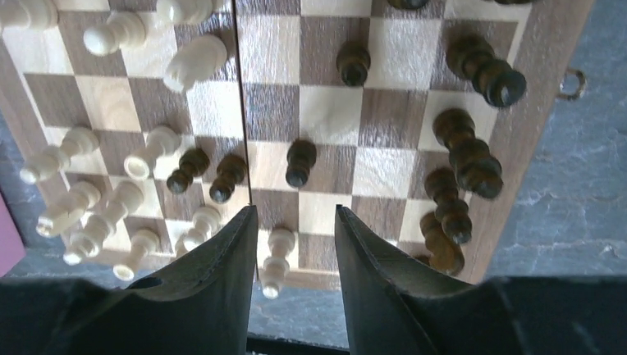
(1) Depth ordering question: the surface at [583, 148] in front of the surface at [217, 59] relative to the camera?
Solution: no
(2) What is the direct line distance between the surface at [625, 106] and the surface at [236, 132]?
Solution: around 19.8 cm
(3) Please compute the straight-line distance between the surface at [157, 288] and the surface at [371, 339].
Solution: around 4.5 cm
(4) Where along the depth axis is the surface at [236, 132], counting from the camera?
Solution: around 18.3 cm
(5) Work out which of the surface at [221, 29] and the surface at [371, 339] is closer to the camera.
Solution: the surface at [371, 339]
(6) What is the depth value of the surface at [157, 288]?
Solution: around 6.7 cm
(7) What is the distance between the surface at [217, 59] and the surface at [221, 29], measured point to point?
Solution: around 1.4 cm
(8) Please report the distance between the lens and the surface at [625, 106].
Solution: around 18.3 cm
